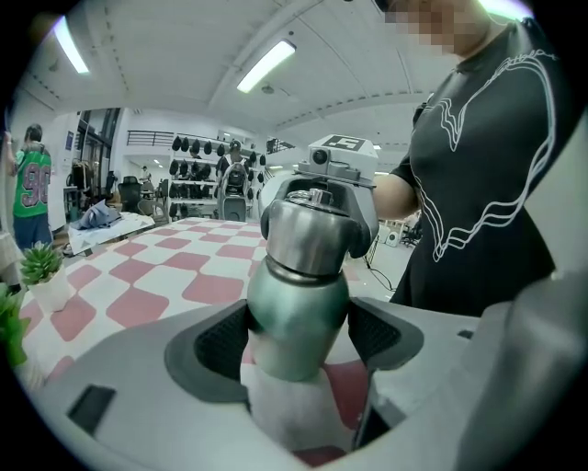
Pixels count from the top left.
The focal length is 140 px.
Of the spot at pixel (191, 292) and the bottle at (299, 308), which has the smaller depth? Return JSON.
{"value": "bottle at (299, 308)"}

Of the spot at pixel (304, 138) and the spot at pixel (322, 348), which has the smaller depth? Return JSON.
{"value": "spot at pixel (322, 348)"}

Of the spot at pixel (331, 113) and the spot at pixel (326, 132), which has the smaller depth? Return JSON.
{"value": "spot at pixel (331, 113)"}

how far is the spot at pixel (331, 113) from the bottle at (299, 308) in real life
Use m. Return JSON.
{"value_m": 3.31}

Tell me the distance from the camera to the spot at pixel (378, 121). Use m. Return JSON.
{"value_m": 2.27}

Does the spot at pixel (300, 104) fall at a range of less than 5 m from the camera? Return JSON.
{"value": true}

